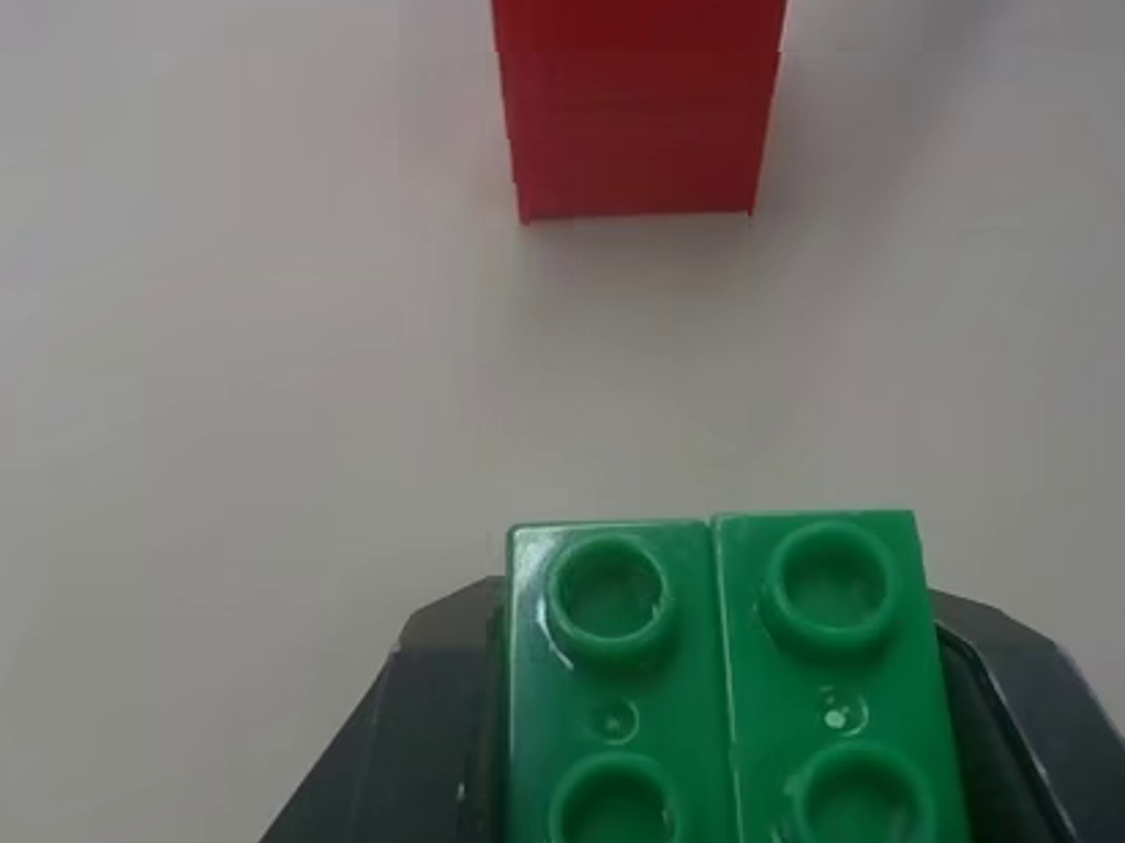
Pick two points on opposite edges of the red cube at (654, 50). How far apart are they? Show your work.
Real size ≈ 3.2 cm
Endpoints: (498, 50), (779, 50)
Apparent size = 779 − 498 = 281 px
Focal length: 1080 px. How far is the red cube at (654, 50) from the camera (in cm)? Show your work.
Distance = focal length × real size / apparent size = 1080 × 3.2 / 281 = 12.3 cm
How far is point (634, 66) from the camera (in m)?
0.124
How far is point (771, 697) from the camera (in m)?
0.077
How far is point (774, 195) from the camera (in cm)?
14.5
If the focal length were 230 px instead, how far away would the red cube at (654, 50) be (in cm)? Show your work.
Distance = focal length × real size / apparent size = 230 × 3.2 / 281 = 2.6 cm
